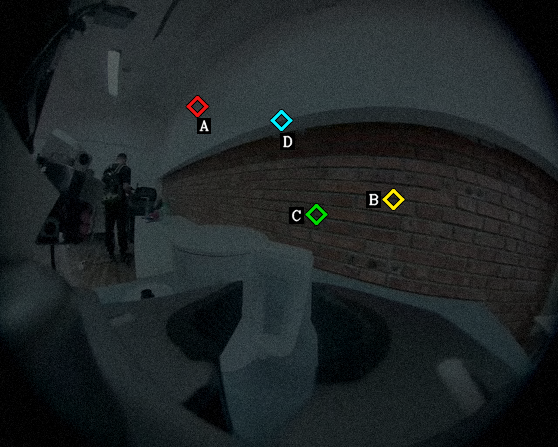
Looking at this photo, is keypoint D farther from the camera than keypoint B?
Yep

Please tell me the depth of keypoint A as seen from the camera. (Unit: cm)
116.2

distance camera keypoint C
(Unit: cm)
58.1

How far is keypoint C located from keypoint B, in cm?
32.6

